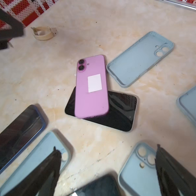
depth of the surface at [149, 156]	17.8 centimeters
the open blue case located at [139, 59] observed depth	24.7 centimeters
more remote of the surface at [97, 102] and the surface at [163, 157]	The surface at [97, 102]
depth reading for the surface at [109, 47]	28.9 centimeters
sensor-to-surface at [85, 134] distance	22.3 centimeters
